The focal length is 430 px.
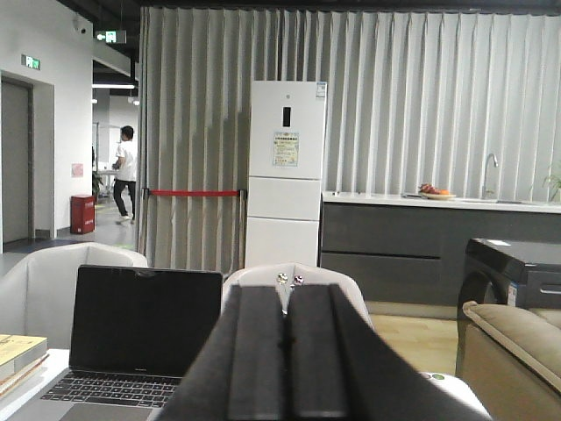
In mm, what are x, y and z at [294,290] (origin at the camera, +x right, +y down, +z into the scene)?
(5, 25, 121)

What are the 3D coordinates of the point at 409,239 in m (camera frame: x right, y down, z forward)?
(1.083, 0.324, 3.548)

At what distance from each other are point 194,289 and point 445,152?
366.2 centimetres

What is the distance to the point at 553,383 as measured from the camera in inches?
45.87

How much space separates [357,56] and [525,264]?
285.8 centimetres

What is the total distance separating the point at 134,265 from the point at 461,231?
292.7 centimetres

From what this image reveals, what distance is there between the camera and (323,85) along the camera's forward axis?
3.36 metres

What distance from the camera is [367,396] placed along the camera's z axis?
7.7 centimetres

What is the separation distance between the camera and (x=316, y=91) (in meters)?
3.37

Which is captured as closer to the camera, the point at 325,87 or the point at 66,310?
the point at 66,310

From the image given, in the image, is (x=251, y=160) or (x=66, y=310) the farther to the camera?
(x=251, y=160)

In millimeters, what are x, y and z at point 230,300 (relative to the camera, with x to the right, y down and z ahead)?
(-12, 25, 109)

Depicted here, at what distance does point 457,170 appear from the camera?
4038 mm

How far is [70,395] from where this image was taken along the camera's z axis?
77.7 centimetres

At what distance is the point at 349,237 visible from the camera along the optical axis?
3.59m

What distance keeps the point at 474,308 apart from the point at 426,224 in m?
1.89

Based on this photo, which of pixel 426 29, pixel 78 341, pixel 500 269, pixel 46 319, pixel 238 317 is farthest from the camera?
pixel 426 29

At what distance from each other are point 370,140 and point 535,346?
2976 millimetres

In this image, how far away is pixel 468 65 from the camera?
3.95 metres

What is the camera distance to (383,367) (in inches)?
3.26

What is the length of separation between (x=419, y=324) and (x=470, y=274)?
4.278ft

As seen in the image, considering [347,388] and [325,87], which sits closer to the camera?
[347,388]

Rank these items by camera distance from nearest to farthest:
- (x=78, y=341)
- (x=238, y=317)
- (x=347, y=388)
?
(x=347, y=388) → (x=238, y=317) → (x=78, y=341)
